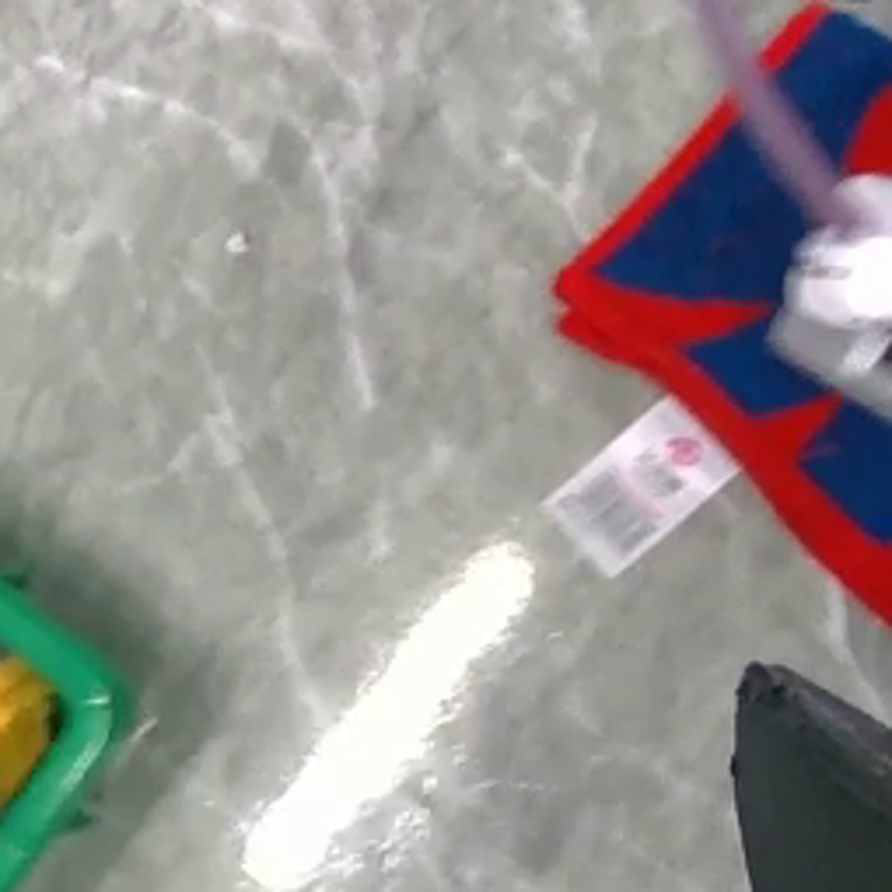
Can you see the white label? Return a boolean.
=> True
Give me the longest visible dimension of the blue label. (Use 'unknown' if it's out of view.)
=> unknown
